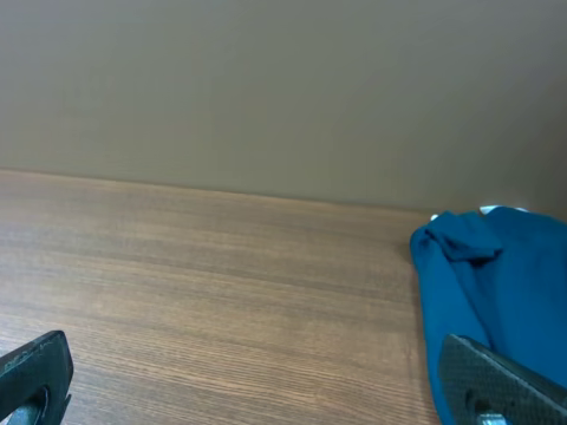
- What's the z-distance of pixel [352, 87] from the camera? Answer in centimetres.
= 54.6
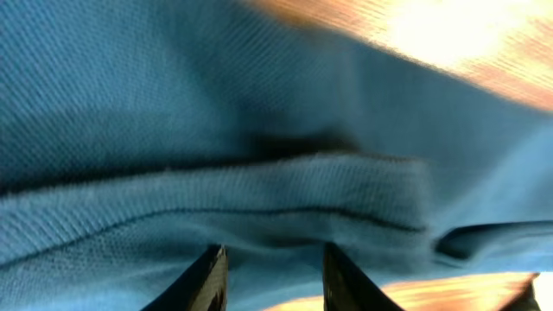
- What's the z-distance of pixel [352, 287] from the camera? Answer in centimetres.
= 6.5
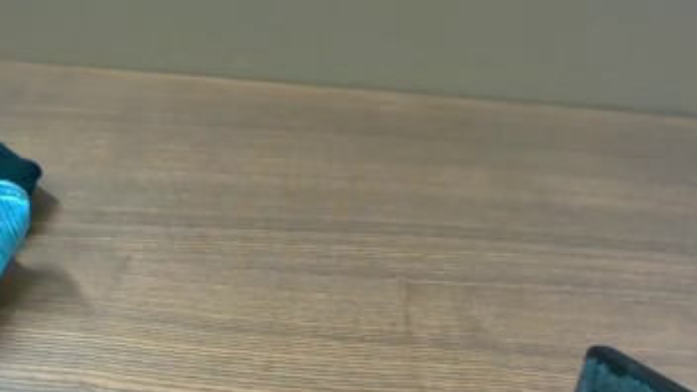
- What's the z-distance of pixel [531, 385] from the camera? Answer in centimetres.
= 34.0
